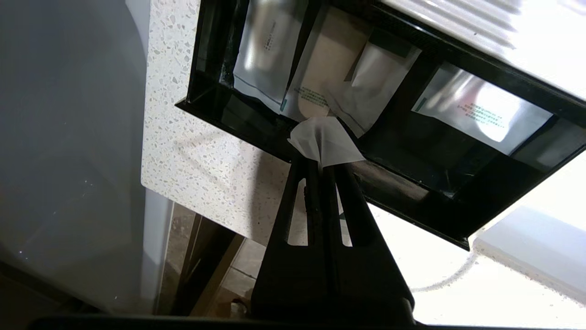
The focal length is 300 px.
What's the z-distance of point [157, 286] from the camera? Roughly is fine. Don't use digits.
one hundred centimetres
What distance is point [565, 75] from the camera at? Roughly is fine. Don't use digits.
twelve centimetres
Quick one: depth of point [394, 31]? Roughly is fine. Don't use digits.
twelve centimetres
